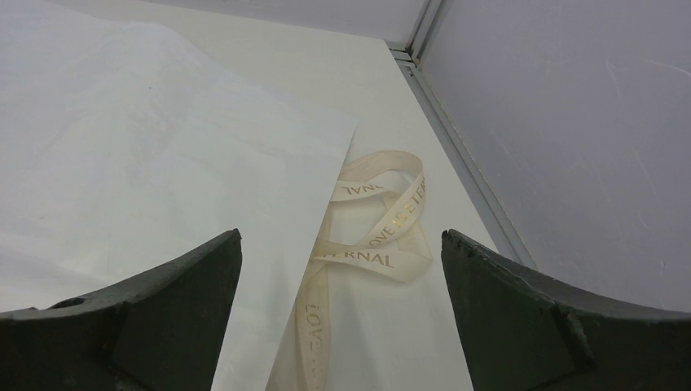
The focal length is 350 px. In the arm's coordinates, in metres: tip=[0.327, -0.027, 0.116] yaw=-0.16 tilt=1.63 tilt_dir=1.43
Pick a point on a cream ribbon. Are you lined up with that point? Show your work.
Cream ribbon: at (402, 213)
Going straight down, the gripper lands at: (300, 330)
Gap right in the image ≈ 0.076 m
Gap up in the image ≈ 0.101 m
Image right, in the arm's axes = (cos(yaw), sin(yaw)) = (cos(-0.16), sin(-0.16)) = (0.987, -0.159)
Image up, in the arm's axes = (-sin(yaw), cos(yaw)) = (0.159, 0.987)
Move = gap right · image right + gap up · image up = 0.076 · (0.987, -0.159) + 0.101 · (0.159, 0.987) = (0.091, 0.088) m
Goal = tip + move = (0.327, -0.027) + (0.091, 0.088) = (0.418, 0.061) m
Distance to move = √(0.091² + 0.088²) = 0.127 m
Lined up (within 0.02 m)? 0.127 ≥ 0.02, so no
